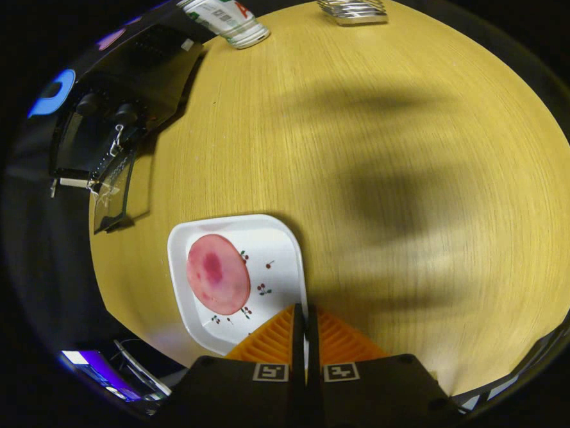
The wooden tabletop at (406, 145) or the white plate at (277, 246): which one is farther away from the camera? Answer in a sentence.
Answer: Between the wooden tabletop at (406, 145) and the white plate at (277, 246), the object deeper in the scene is the white plate.
Pixel (320, 154) or pixel (243, 305): which one is farther away from the camera? Answer in a sentence.
Answer: Between pixel (320, 154) and pixel (243, 305), the object deeper in the scene is pixel (243, 305).
Pixel (340, 170) or the food at (218, 274): which one is farther away from the camera? Answer in a sentence.
Answer: Between pixel (340, 170) and the food at (218, 274), the object deeper in the scene is the food at (218, 274).
Pixel (176, 211) or pixel (454, 177): which one is farther away from the camera? Answer in a sentence.
Answer: Between pixel (176, 211) and pixel (454, 177), the object deeper in the scene is pixel (176, 211).
Pixel (266, 98) or pixel (456, 345): which one is farther away from the camera? Answer in a sentence.
Answer: Between pixel (266, 98) and pixel (456, 345), the object deeper in the scene is pixel (266, 98).
How far is the wooden tabletop at (406, 145) to pixel (454, 177)? Answer in a sentence.
Answer: The wooden tabletop at (406, 145) and pixel (454, 177) sit about 1.7in from each other.
Using depth, how far is the food at (218, 274) from the white plate at (277, 246)? Answer in a sentence.
Answer: The white plate at (277, 246) lies at a distance from the food at (218, 274) of about 2.9in.
